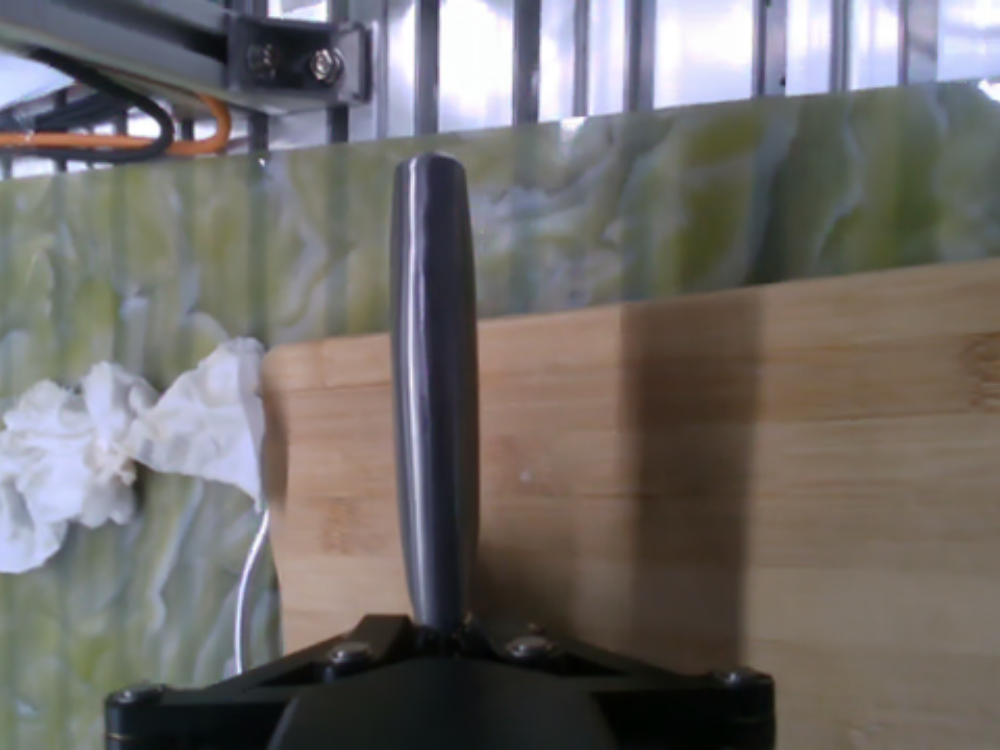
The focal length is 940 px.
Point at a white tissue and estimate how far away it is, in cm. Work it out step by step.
Pixel: (55, 469)
Opposite edges: (95, 367), (135, 507)
Size in pixels = sqrt((135 - 95)**2 + (507 - 367)**2) = 146 px
Real size ~ 6.3 cm
Distance = focal length * real size / size in pixels = 940 * 6.3 / 146 = 40.6 cm
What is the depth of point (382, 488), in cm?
32.7
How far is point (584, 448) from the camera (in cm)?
28.9
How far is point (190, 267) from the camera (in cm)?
39.5
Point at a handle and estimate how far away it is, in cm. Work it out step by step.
Pixel: (434, 298)
Opposite edges: (430, 155), (440, 629)
Size in pixels = sqrt((440 - 430)**2 + (629 - 155)**2) = 474 px
Real size ~ 7.8 cm
Distance = focal length * real size / size in pixels = 940 * 7.8 / 474 = 15.5 cm
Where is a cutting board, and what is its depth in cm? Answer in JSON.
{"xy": [798, 461], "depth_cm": 25.7}
